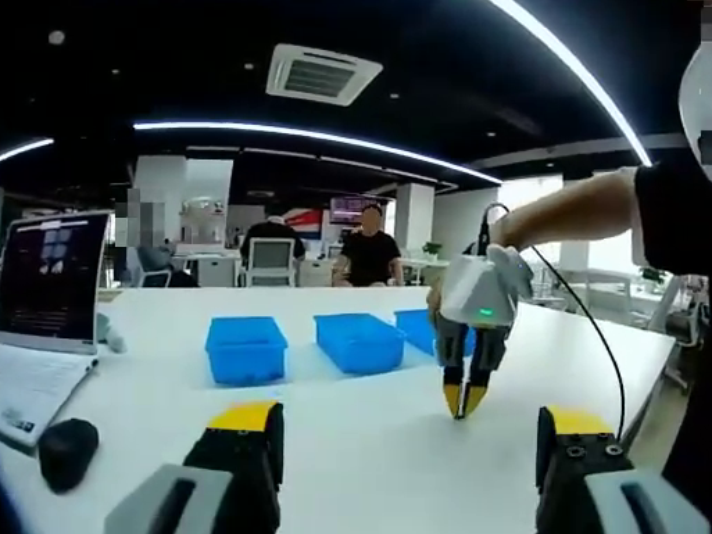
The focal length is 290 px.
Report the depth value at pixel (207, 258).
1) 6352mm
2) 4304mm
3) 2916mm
3

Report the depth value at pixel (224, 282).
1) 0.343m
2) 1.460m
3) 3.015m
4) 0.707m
3

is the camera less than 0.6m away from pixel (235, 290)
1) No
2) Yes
1

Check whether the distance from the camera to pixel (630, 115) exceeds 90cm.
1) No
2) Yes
2

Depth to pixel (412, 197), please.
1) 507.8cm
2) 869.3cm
1

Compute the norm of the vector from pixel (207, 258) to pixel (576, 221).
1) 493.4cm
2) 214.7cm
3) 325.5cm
3

